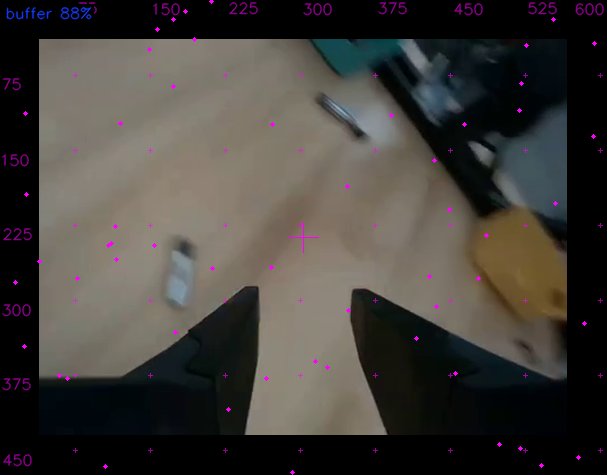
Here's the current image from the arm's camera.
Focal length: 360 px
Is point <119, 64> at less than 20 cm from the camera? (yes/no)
No.
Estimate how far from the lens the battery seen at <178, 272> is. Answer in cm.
About 22.2 cm.
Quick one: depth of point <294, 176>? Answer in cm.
About 33.0 cm.
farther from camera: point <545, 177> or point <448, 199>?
Point <545, 177>.
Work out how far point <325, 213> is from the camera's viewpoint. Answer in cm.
About 34.1 cm.
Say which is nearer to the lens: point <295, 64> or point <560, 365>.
Point <295, 64>.
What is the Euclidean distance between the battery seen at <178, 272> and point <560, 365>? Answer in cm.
About 60.3 cm.
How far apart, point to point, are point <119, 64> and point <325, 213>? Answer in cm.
About 20.7 cm.
